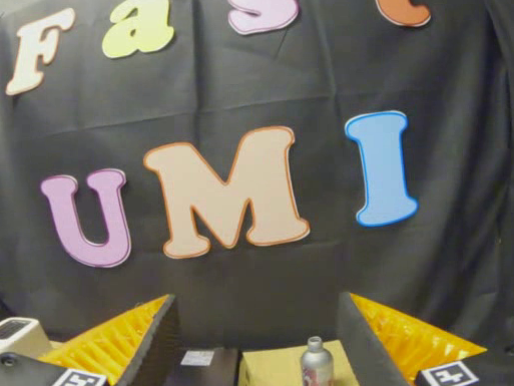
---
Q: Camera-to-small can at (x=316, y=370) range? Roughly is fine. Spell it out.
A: fifty-one centimetres
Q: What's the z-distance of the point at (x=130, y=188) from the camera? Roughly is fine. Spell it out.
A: eighty centimetres
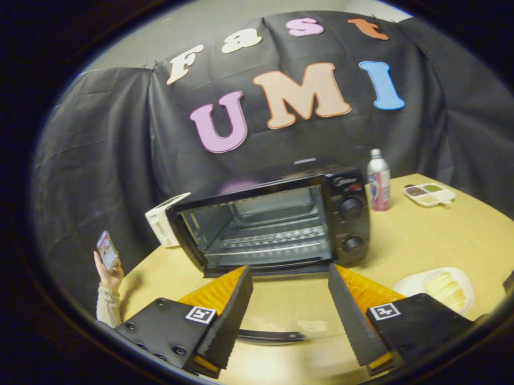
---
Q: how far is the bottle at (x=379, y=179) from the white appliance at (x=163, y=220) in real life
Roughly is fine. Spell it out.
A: seventy centimetres
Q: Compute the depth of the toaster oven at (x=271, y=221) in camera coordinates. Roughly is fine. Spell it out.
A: forty-five centimetres
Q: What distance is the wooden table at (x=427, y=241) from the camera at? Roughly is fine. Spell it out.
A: twenty-three centimetres
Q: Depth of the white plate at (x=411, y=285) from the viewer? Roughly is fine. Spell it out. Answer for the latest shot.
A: fifteen centimetres
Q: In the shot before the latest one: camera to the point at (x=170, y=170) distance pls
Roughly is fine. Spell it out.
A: seventy-eight centimetres
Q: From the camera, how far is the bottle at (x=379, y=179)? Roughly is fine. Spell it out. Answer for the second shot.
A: forty centimetres
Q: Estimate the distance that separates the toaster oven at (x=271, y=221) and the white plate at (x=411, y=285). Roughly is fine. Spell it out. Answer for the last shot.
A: thirty-seven centimetres
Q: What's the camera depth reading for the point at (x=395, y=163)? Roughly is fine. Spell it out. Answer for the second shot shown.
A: fifty-nine centimetres
